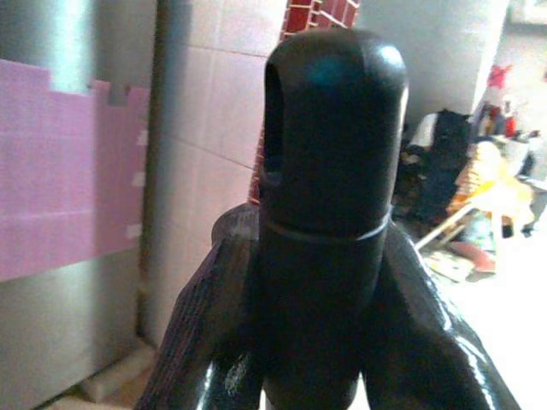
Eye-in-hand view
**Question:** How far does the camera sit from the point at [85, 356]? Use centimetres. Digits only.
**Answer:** 90.4

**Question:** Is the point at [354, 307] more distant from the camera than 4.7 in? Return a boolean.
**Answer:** false

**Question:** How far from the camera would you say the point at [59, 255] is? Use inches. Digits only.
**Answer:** 29.7

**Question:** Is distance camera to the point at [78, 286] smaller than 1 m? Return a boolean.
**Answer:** true

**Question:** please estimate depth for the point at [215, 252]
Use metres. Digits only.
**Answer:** 0.069

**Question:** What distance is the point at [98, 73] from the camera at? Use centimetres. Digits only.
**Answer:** 70.3

